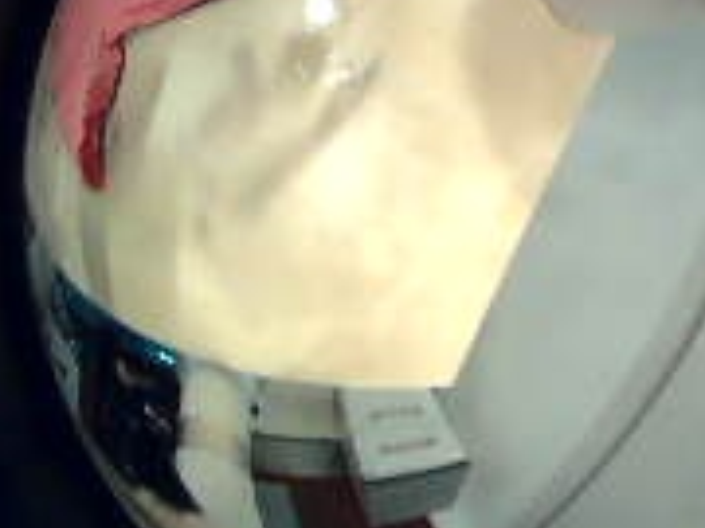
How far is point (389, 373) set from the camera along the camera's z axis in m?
0.431

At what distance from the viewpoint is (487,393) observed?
1.043m

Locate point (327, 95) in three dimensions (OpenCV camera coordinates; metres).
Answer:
(-0.036, -0.142, 0.260)

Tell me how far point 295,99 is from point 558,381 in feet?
2.990

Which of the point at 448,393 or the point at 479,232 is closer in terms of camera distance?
the point at 479,232

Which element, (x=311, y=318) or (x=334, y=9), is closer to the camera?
(x=334, y=9)

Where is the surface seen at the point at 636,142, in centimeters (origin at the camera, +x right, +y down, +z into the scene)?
(70.2, -30.9, 46.8)

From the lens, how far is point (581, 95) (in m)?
0.245

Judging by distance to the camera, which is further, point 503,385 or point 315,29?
point 503,385

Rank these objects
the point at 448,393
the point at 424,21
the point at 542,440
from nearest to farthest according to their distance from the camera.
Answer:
the point at 424,21 → the point at 542,440 → the point at 448,393

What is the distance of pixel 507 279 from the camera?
97.4cm

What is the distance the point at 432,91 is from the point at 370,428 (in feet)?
3.831

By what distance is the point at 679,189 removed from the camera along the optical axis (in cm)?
35.5

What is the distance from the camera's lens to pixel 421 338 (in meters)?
0.406

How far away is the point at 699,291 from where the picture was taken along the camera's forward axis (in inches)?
12.68

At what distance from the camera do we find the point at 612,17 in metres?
0.133

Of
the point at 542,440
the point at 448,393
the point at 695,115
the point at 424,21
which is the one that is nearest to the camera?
the point at 424,21

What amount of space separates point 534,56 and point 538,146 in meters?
0.111

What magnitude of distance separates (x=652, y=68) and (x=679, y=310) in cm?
72.7

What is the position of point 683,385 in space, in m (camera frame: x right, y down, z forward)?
(0.614, 0.335, 0.349)

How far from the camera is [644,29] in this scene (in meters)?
0.117

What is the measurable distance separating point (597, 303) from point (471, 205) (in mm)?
585

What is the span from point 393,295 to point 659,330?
1.999 ft
